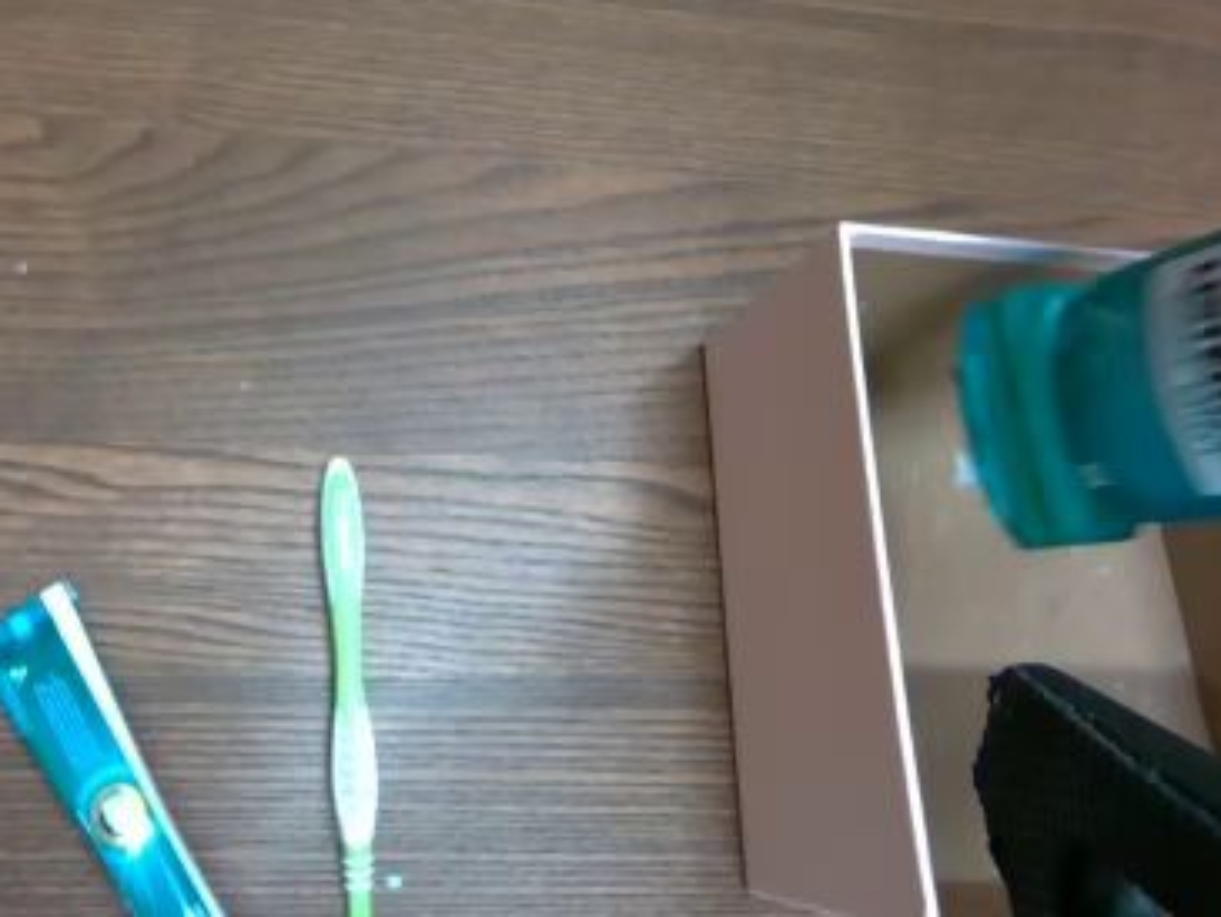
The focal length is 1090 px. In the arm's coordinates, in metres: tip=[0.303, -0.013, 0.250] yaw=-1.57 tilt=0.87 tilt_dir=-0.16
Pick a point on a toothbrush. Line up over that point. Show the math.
Toothbrush: at (356, 771)
Going straight down, the gripper lands at: (288, 756)
Gap right in the image ≈ 0.020 m
Gap up in the image ≈ -0.004 m
Image right, in the arm's axes = (cos(yaw), sin(yaw)) = (cos(-1.57), sin(-1.57)) = (0.001, -1.000)
Image up, in the arm's axes = (-sin(yaw), cos(yaw)) = (1.000, 0.001)
Move = gap right * image right + gap up * image up = 0.020 * (0.001, -1.000) + (-0.004) * (1.000, 0.001) = (-0.004, -0.020) m
New position = tip + move = (0.303, -0.013) + (-0.004, -0.020) = (0.299, -0.033) m
Length of the move = sqrt((-0.004)^2 + (-0.020)^2) = 0.02040 m
Lined up already (within 0.02 m)? 0.02040 >= 0.02, so no
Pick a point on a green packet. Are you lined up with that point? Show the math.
Green packet: at (35, 660)
Going straight down, the gripper lands at: (288, 756)
Gap right in the image ≈ -0.077 m
Gap up in the image ≈ 0.025 m
Image right, in the arm's axes = (cos(yaw), sin(yaw)) = (cos(-1.57), sin(-1.57)) = (0.001, -1.000)
Image up, in the arm's axes = (-sin(yaw), cos(yaw)) = (1.000, 0.001)
Move = gap right * image right + gap up * image up = -0.077 * (0.001, -1.000) + 0.025 * (1.000, 0.001) = (0.025, 0.077) m
New position = tip + move = (0.303, -0.013) + (0.025, 0.077) = (0.328, 0.064) m
Length of the move = sqrt(0.025^2 + 0.077^2) = 0.081 m
Lined up (within 0.02 m)? 0.081 >= 0.02, so no
